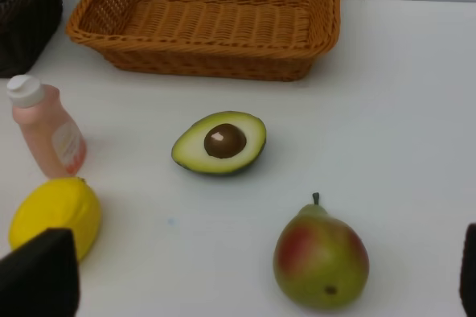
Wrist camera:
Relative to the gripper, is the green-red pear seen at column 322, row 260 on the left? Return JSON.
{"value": false}
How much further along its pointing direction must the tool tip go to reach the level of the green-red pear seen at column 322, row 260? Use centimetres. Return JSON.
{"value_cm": 18.5}
